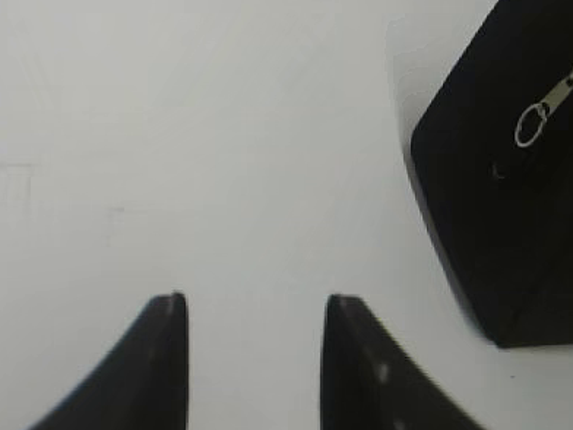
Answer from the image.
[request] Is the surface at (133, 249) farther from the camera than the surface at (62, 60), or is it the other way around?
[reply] the surface at (62, 60)
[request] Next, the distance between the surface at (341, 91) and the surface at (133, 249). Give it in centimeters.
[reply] 20.3 cm
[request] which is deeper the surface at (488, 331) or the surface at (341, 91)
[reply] the surface at (341, 91)
